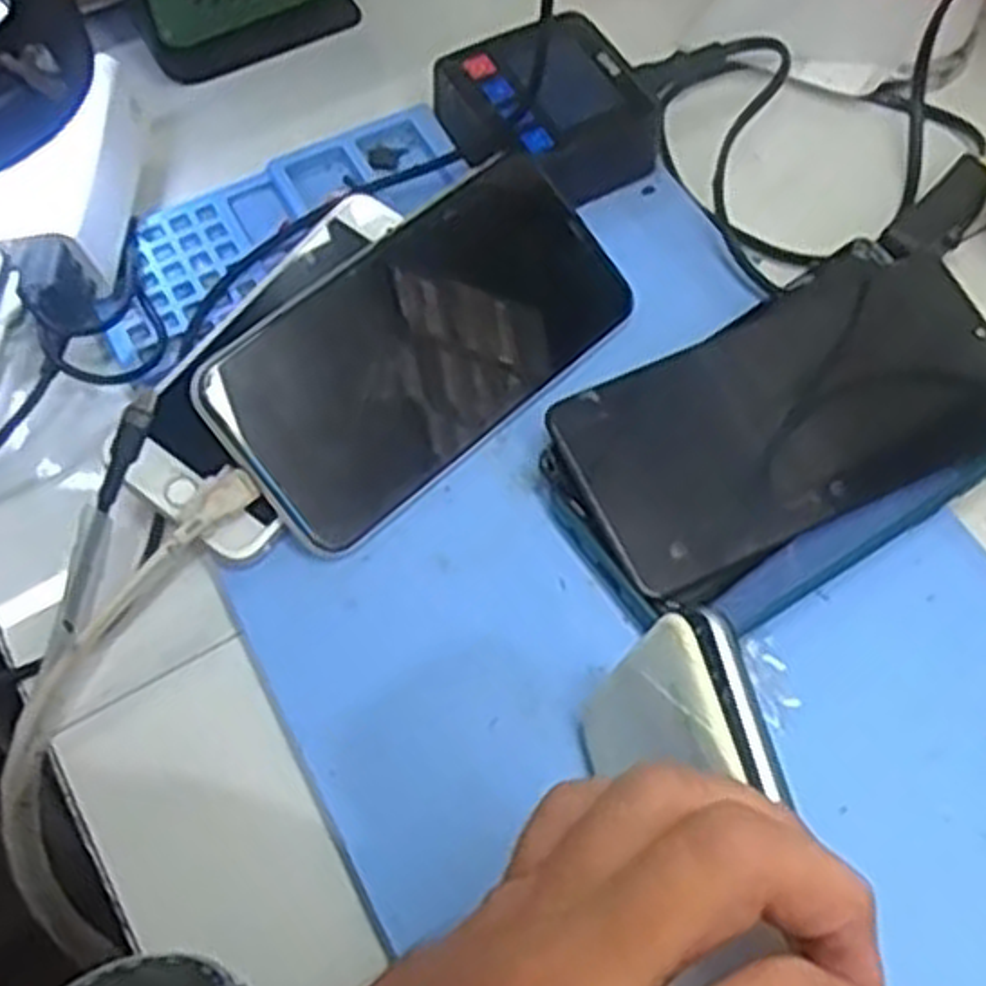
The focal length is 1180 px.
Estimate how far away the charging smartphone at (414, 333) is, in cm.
38.8
